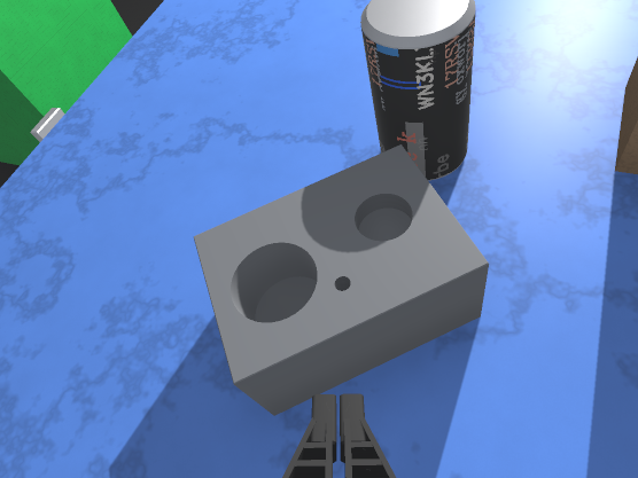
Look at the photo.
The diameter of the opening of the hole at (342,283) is 0.8 centimetres.
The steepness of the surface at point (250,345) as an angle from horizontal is 0 deg.
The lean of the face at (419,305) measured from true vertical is 0 deg.
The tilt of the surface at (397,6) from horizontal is 0 deg.
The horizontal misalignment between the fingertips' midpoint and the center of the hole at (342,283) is 8.0 centimetres.
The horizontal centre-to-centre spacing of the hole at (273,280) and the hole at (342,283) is 3.8 centimetres.
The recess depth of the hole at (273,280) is 4.1 centimetres.
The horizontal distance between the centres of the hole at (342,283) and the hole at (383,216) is 4.6 centimetres.
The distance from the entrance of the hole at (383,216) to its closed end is 1.4 centimetres.
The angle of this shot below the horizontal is 55 deg.
